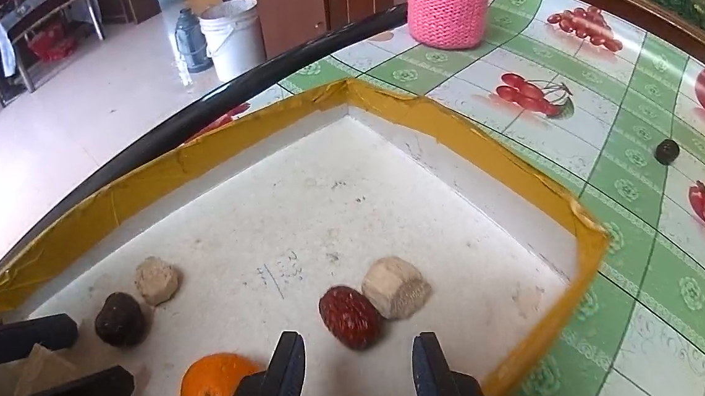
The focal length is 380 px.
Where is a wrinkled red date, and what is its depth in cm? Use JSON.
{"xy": [349, 315], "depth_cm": 15.0}
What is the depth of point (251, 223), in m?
0.200
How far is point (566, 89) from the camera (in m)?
0.281
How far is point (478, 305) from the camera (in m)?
0.166
